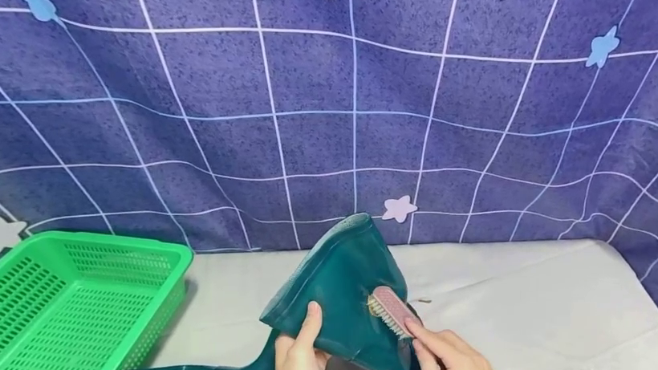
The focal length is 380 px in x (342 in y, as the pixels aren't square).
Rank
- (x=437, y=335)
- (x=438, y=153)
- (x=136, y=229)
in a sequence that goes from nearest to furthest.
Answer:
1. (x=437, y=335)
2. (x=438, y=153)
3. (x=136, y=229)

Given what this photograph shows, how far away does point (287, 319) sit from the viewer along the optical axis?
41.2cm

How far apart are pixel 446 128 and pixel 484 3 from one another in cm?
19.2

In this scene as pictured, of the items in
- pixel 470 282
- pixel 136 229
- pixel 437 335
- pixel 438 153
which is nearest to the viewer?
pixel 437 335

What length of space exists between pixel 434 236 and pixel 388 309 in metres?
0.298

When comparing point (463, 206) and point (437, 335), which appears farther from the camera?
point (463, 206)

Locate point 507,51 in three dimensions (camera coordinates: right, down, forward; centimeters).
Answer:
(19.7, -16.5, 40.7)

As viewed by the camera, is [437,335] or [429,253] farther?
[429,253]

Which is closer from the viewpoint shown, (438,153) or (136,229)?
(438,153)

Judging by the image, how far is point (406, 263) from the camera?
0.689m

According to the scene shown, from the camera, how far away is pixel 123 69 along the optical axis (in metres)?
0.480

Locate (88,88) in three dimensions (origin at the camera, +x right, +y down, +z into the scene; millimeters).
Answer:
(-286, -127, 538)

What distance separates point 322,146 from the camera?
0.563 metres

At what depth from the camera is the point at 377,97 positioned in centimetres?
50.9

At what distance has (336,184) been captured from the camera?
1.994 ft

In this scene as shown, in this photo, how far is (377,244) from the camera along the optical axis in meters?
0.468

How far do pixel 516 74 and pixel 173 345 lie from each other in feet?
2.105

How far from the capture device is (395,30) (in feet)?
1.355

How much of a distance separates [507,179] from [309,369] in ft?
1.391

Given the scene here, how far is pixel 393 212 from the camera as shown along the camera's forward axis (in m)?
0.663

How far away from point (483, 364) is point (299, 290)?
0.219m

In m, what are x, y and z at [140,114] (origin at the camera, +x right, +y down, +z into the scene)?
(-0.238, -0.100, 0.558)

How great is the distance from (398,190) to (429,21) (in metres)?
0.306
